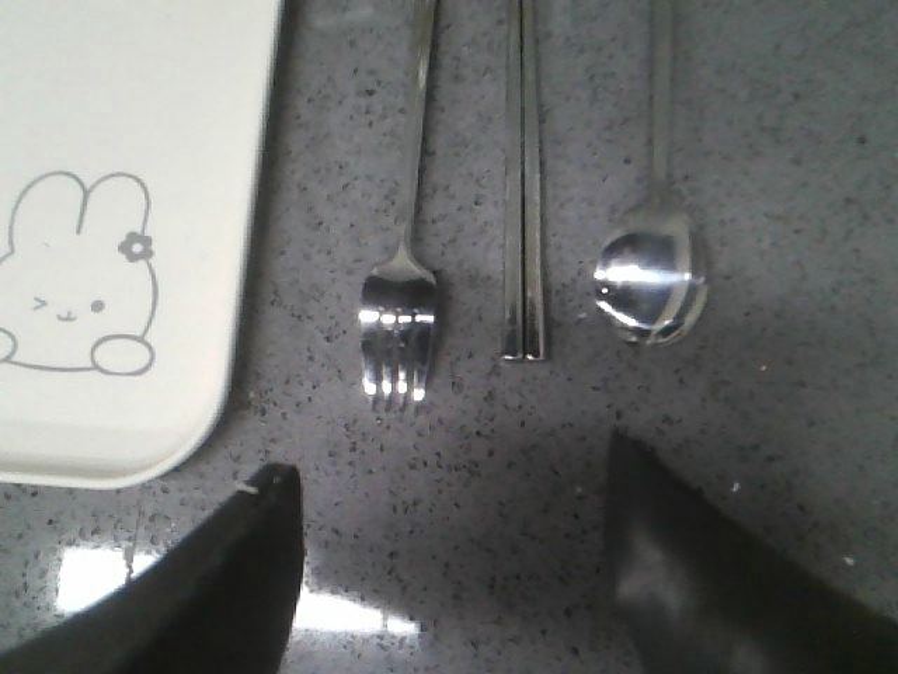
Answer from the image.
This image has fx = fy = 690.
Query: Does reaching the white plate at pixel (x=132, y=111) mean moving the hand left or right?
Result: left
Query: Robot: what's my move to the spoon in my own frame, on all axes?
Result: right: 6.6cm; up: 0.5cm; forward: 12.8cm
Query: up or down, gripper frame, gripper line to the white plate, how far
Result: up: 5.3cm
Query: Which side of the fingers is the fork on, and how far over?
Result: left: 2.0cm
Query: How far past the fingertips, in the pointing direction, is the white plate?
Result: 16.2cm
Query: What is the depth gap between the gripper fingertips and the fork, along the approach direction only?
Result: 12.0cm
